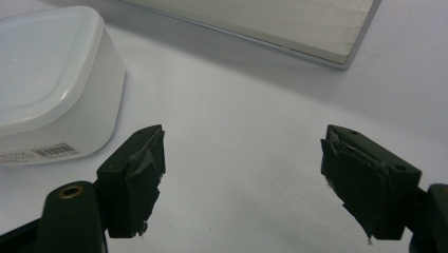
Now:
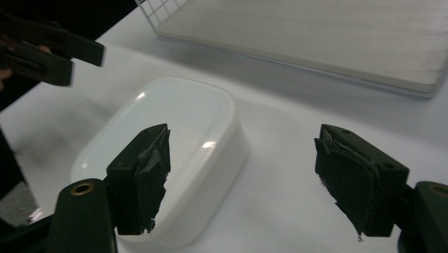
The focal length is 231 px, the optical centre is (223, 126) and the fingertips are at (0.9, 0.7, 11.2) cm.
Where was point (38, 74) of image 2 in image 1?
out of view
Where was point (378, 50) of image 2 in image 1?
[306, 22]
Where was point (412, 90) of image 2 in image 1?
[331, 60]
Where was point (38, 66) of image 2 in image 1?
out of view
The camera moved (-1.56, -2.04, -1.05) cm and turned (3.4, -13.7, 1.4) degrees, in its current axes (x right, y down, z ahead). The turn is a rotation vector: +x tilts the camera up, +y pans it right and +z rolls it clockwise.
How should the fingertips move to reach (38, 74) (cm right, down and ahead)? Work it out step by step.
Match in image 1: out of view, so can't triangulate
Depth by eye ≈ 19.1 cm
Right of the camera ≈ -15.5 cm
Down from the camera ≈ -4.4 cm
From the fingertips = (right, down, depth) − fingertips = (-15.5, -4.4, 19.1) − (0.9, 0.7, 11.2) = (-16.4, -5.1, 7.9) cm
Would closing now pinch that exact spot? no
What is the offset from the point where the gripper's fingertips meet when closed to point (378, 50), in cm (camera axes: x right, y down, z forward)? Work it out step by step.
Match in image 1: (306, 22)
Lens distortion: small
Corrected for the turn = (306, 22) rotated by (-3.4, 13.7, -1.4) degrees = (369, 24)
Parallax in y = 24 − 50 = -26 px
Pixels from centre = 24 − 126 = -102 px
Depth = (focal length × move down − pixels from centre × move ahead) ÷ parallax = (231 × (-2.04) − (-102) × (-1.05)) ÷ (-26) = (-471.24 − 107.1) ÷ (-26) = -578.34 ÷ (-26) = 22.2 cm
Right of the camera ≈ 15.1 cm
Down from the camera ≈ -7.4 cm
From the fingertips = (right, down, depth) − fingertips = (15.1, -7.4, 22.2) − (0.9, 0.7, 11.2) = (14.2, -8.1, 11.0) cm
Would closing now pinch that exact spot? no
